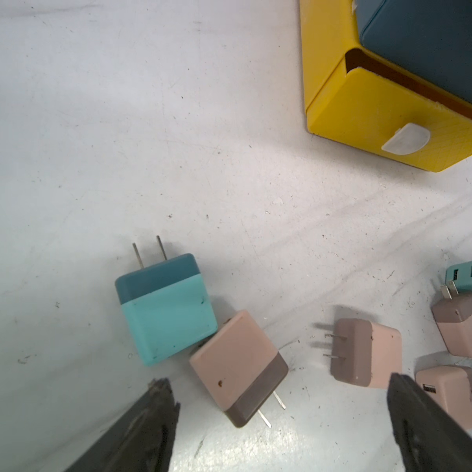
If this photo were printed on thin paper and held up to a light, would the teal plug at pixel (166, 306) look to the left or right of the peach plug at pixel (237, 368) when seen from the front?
left
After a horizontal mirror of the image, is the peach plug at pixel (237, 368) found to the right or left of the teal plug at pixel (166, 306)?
left
